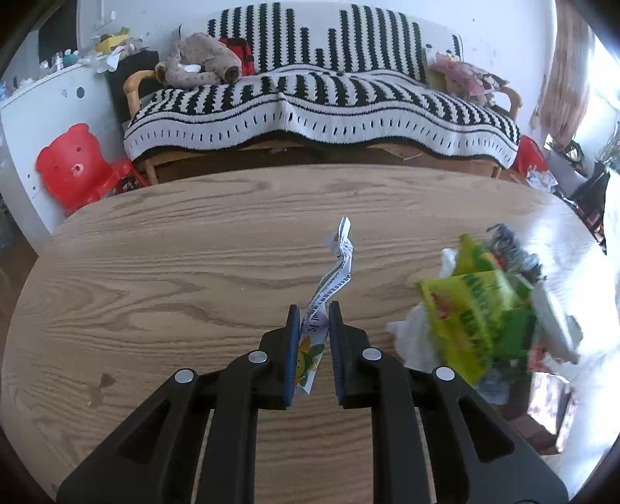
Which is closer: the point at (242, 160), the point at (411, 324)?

the point at (411, 324)

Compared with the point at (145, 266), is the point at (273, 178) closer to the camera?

no

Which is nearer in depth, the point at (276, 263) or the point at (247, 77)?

the point at (276, 263)

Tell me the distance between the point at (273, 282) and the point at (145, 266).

13.8 centimetres

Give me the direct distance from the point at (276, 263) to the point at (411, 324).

12.2 centimetres

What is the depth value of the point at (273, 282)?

19.2 centimetres

